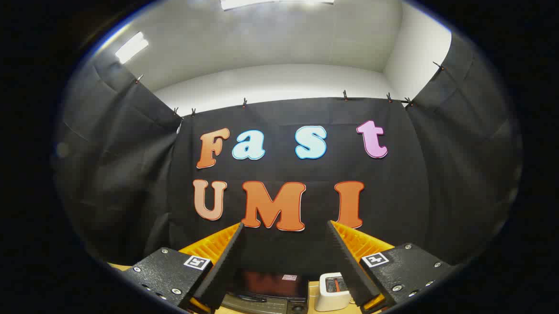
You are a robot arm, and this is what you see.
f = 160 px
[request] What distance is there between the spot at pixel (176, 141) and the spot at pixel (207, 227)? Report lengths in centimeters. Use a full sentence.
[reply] A string stretched from the spot at pixel (176, 141) to the spot at pixel (207, 227) would measure 81.7 centimetres.
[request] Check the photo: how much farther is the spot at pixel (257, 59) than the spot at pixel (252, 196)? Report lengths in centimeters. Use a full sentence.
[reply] Along the optical axis, the spot at pixel (257, 59) is offset behind the spot at pixel (252, 196) by 135.1 centimetres.
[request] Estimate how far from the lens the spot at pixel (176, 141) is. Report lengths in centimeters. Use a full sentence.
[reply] The range from the camera to the spot at pixel (176, 141) is 108.2 centimetres.
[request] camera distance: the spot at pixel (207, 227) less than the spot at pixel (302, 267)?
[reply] No.
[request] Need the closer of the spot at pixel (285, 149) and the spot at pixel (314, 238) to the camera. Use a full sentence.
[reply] The nearer to the camera, of the spot at pixel (285, 149) and the spot at pixel (314, 238), is the spot at pixel (314, 238).
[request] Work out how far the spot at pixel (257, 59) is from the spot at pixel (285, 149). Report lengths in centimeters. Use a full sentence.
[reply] The distance separating the spot at pixel (257, 59) and the spot at pixel (285, 149) is roughly 226.8 centimetres.
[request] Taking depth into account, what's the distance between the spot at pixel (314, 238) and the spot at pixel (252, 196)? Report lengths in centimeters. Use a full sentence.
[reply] A string stretched from the spot at pixel (314, 238) to the spot at pixel (252, 196) would measure 39.7 centimetres.
